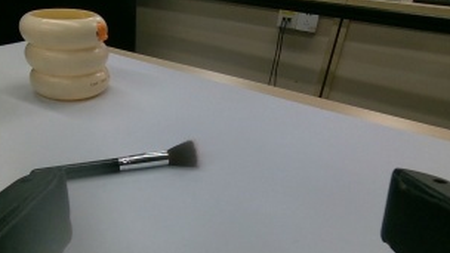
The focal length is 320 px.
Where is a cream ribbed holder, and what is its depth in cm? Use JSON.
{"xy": [64, 33], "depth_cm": 36.6}
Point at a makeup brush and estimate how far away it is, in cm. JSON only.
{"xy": [179, 156], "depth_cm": 30.2}
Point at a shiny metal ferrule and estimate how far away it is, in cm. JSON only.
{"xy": [154, 159], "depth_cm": 29.8}
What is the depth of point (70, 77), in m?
0.398
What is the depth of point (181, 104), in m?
0.431
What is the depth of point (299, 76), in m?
1.515
